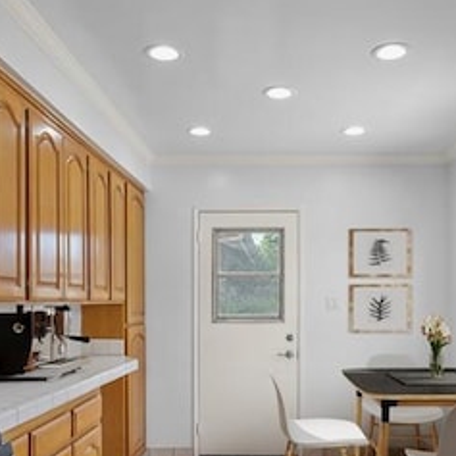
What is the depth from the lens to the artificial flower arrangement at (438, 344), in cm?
358.4
